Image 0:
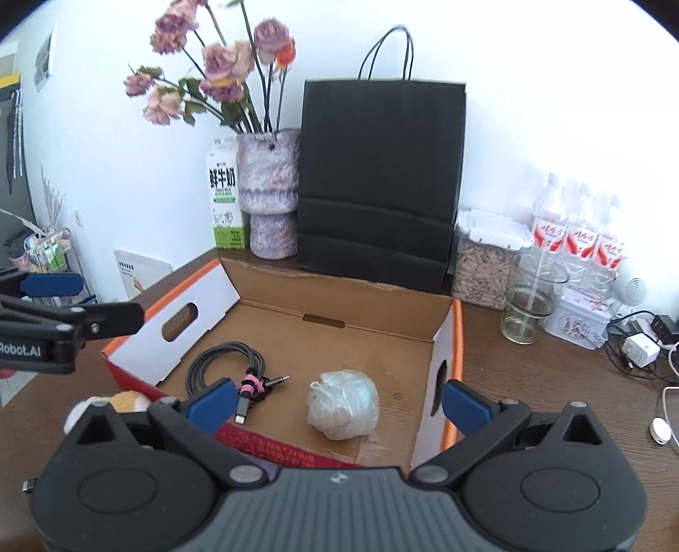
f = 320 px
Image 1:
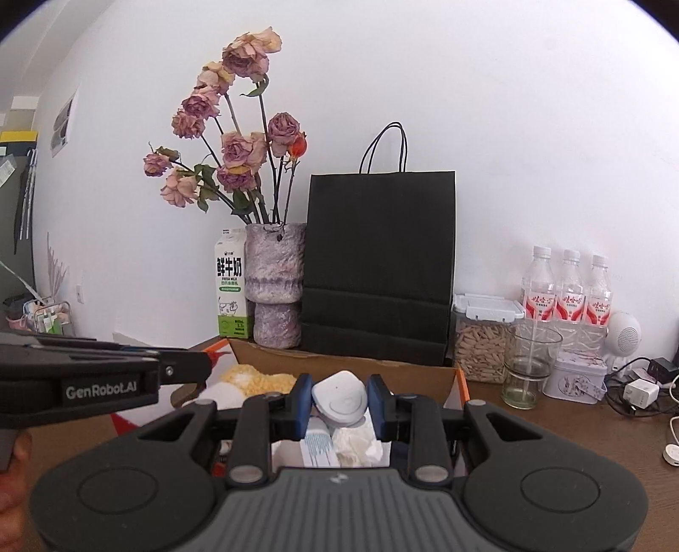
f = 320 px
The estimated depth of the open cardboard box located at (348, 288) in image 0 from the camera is 38cm.
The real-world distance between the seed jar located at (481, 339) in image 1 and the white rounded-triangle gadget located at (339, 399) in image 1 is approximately 38cm.
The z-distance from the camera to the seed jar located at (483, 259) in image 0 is 42cm.
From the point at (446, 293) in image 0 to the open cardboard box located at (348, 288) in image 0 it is 19cm.
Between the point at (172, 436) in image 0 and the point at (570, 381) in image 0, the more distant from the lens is the point at (570, 381) in image 0.
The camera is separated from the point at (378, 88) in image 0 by 36cm.
